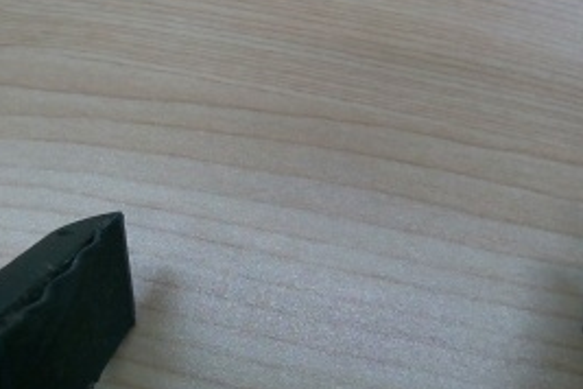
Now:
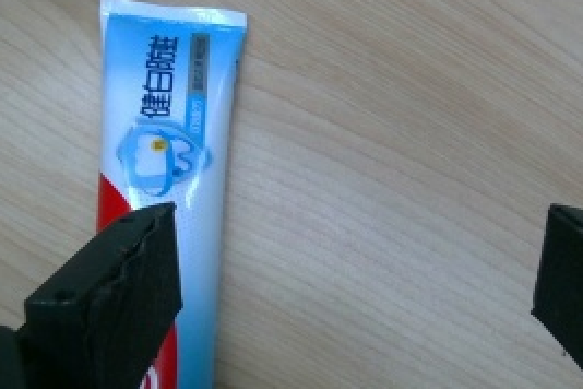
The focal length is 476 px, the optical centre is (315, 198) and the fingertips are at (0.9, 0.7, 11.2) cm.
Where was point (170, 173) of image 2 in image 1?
out of view
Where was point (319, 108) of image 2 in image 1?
[65, 81]
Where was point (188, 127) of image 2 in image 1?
out of view
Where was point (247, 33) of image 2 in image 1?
out of view
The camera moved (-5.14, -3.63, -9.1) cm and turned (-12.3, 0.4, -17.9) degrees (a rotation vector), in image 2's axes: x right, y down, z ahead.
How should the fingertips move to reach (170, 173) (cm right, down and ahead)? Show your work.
Match in image 1: out of view, so can't triangulate
Depth ≈ 16.3 cm
Right of the camera = (x − centre x) × depth / focal length = (170 − 315) × 16.3 / 476 = -5.0 cm
Down from the camera = (y − centre y) × depth / focal length = (173 − 198) × 16.3 / 476 = -0.9 cm
Offset = (right, down, depth) − fingertips = (-5.0, -0.9, 16.3) − (0.9, 0.7, 11.2) = (-5.9, -1.6, 5.1) cm
If I closed now, would that point be between the fingertips? no
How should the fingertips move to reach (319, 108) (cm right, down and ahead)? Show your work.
Match in image 1: (65, 81)
Lens distortion: small
Corrected for the turn = (65, 81) rotated by (12.3, -0.4, 17.9) degrees = (105, -117)
Shift in y = -117 − 108 = -225 px
Pixels from centre = -117 − 198 = -315 px
Depth = (focal length × move down − pixels from centre × move ahead) / shift = (476 × (-3.63) − (-315) × (-9.1)) / (-225) = (-1727.88 − 2866.5) / (-225) = -4594.38 / (-225) = 20.4 cm
Right of the camera = (x − centre x) × depth / focal length = (319 − 315) × 20.4 / 476 = 0.2 cm
Down from the camera = (y − centre y) × depth / focal length = (108 − 198) × 20.4 / 476 = -3.9 cm
Offset = (right, down, depth) − fingertips = (0.2, -3.9, 20.4) − (0.9, 0.7, 11.2) = (-0.7, -4.6, 9.2) cm
If I closed now, would that point be between the fingertips? no
